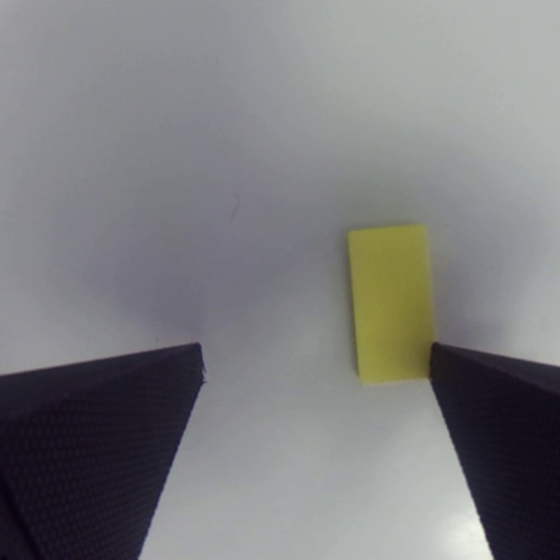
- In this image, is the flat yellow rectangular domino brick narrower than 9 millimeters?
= nope
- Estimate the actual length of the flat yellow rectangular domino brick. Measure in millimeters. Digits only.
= 42
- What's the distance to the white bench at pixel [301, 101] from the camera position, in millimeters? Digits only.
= 130
